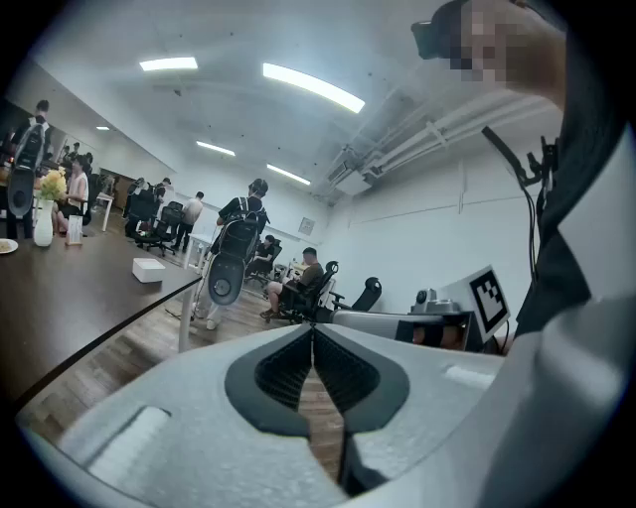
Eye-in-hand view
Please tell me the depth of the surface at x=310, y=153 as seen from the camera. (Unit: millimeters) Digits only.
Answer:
3273
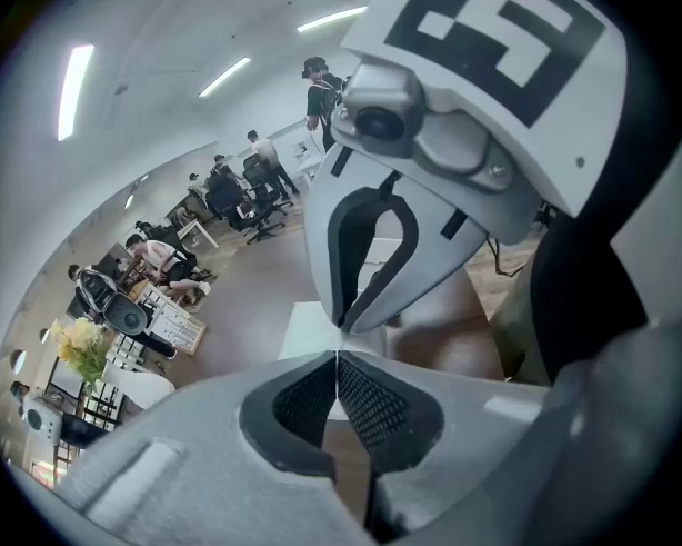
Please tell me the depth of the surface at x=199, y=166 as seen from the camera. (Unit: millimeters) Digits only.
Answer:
3188
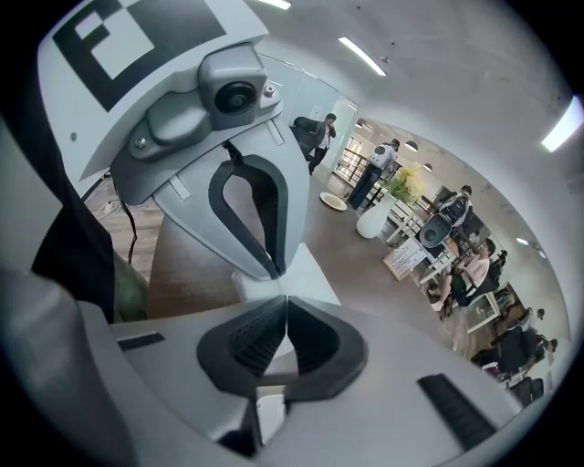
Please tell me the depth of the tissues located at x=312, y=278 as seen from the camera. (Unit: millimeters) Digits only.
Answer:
119
